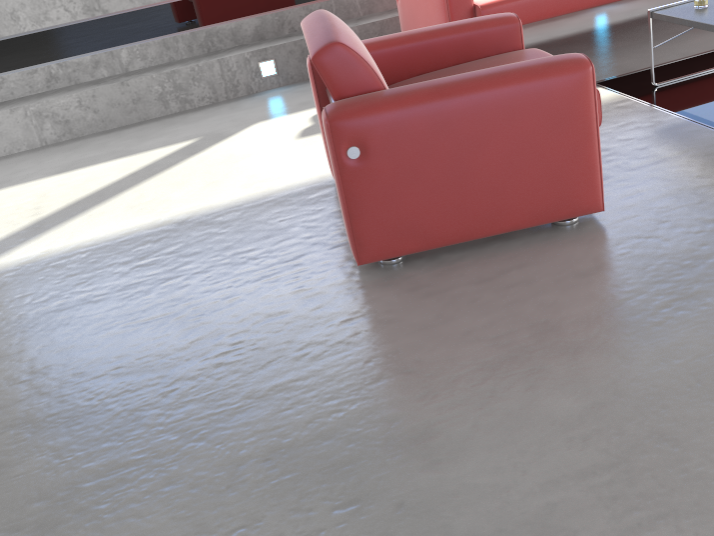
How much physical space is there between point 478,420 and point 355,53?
1.52m

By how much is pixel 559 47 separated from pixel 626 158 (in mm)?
2276

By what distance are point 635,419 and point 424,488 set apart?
0.61 meters

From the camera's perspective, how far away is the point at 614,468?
2241mm

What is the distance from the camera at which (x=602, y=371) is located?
262 cm

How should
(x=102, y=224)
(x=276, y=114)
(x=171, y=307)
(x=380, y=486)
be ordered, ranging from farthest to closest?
(x=276, y=114) → (x=102, y=224) → (x=171, y=307) → (x=380, y=486)

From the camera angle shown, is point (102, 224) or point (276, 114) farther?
point (276, 114)

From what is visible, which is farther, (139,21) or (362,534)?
(139,21)

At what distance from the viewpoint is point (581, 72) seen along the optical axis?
10.7ft

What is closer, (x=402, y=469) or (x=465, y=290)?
(x=402, y=469)

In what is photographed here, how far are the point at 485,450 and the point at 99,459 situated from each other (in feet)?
3.86

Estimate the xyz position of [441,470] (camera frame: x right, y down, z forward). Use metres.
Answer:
(0.23, 0.54, 2.37)

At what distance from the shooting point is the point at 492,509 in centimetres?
220

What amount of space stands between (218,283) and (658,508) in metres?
2.12

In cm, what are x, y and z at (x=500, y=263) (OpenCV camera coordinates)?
(55, -2, 337)

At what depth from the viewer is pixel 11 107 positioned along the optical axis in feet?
20.1

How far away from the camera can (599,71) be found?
5.39 metres

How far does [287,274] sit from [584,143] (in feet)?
4.25

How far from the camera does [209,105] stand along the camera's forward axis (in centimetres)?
642

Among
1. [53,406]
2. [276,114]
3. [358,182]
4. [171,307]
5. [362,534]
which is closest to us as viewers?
[362,534]

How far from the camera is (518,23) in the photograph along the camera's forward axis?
163 inches

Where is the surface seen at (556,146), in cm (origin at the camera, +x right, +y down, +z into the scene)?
(76, -46, 335)

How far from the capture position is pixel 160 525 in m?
2.40
